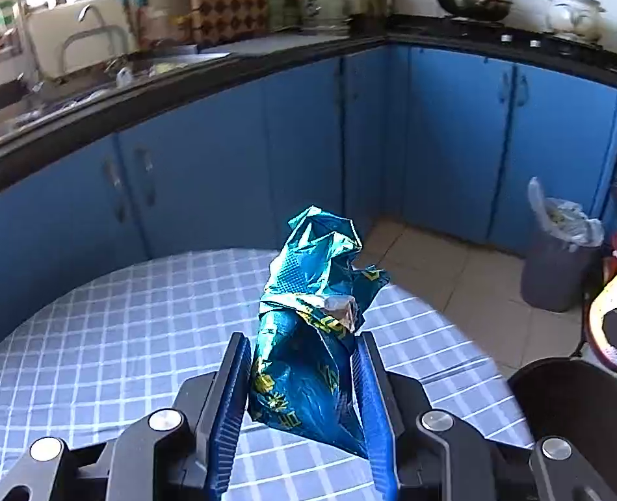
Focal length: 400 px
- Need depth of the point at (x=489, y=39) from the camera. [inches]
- 47.5 in.
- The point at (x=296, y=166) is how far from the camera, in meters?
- 1.025 m.
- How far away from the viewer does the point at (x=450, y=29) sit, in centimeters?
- 138.2 cm.
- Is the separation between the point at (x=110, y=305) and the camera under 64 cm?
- Yes.
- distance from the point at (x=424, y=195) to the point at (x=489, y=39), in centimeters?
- 67.1 cm.
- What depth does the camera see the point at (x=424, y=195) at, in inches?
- 60.5 in.
